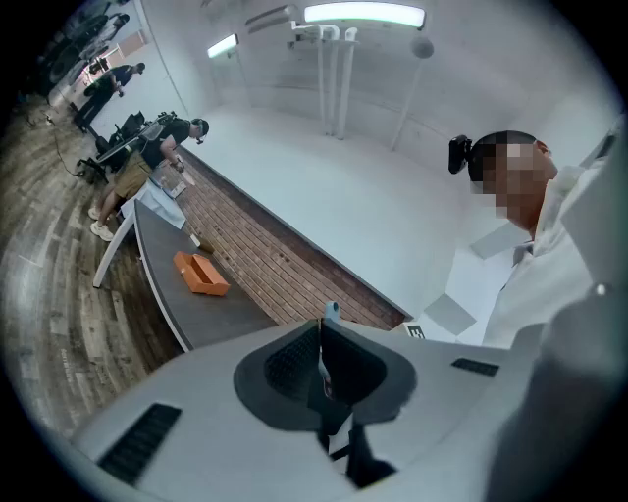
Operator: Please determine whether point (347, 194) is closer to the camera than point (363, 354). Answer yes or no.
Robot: No
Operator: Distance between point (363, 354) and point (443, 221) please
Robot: 1654 mm
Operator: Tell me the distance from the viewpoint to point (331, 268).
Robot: 1193 mm
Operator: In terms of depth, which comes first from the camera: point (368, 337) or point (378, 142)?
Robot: Point (368, 337)
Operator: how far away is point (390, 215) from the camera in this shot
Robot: 1192 mm
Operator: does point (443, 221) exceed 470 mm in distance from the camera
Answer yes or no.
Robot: Yes
